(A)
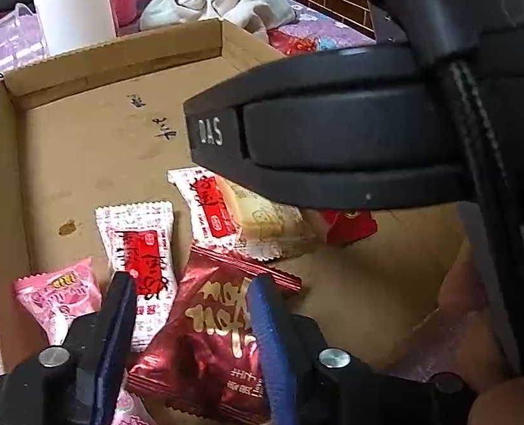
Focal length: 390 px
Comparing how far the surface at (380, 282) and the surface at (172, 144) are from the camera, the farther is the surface at (172, 144).
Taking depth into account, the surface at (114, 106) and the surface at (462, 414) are 29.3 cm apart.
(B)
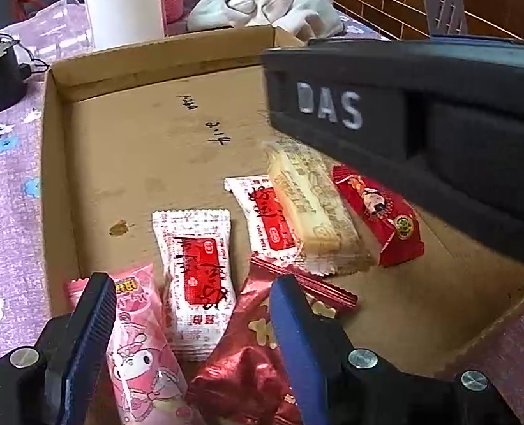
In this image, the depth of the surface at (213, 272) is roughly 17.4 cm.
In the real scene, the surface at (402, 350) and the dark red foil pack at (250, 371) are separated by 7.6 cm, point to point.
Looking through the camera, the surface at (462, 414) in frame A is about 6.3 cm away.
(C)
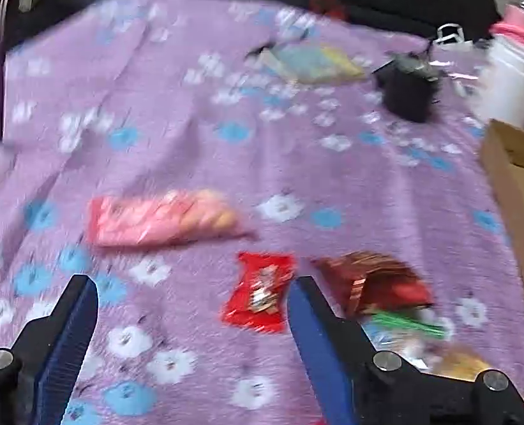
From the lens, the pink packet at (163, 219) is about 21.4 cm away.
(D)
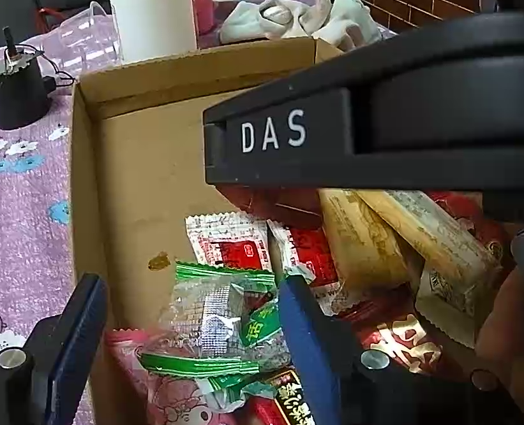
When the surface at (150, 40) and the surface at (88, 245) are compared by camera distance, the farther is the surface at (150, 40).
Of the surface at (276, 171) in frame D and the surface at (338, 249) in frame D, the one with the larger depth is the surface at (338, 249) in frame D.
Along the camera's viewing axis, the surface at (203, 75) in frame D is 29.5 cm out.
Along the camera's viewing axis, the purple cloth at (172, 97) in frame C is 33.3 cm out.
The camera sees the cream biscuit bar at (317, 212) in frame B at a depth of 19.6 cm.
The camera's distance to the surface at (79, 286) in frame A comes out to 14.6 cm.
